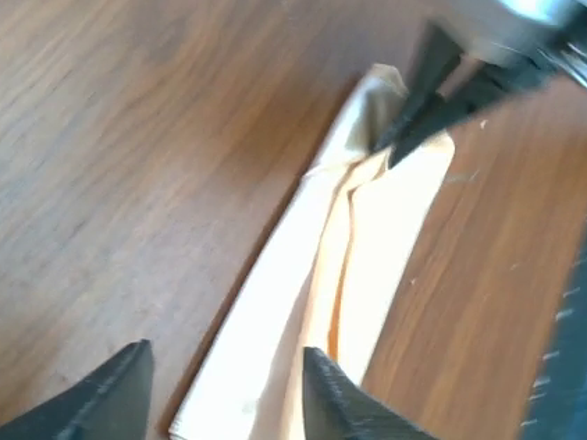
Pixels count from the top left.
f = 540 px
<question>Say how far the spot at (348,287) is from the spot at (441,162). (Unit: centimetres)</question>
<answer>12.2</answer>
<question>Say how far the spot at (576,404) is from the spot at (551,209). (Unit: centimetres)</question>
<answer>16.4</answer>
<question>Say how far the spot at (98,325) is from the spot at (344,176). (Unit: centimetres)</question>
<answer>16.4</answer>
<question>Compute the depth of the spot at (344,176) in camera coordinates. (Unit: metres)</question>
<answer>0.322</answer>
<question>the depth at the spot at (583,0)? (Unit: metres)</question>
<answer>0.173</answer>
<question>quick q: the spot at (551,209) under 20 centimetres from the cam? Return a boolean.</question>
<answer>False</answer>
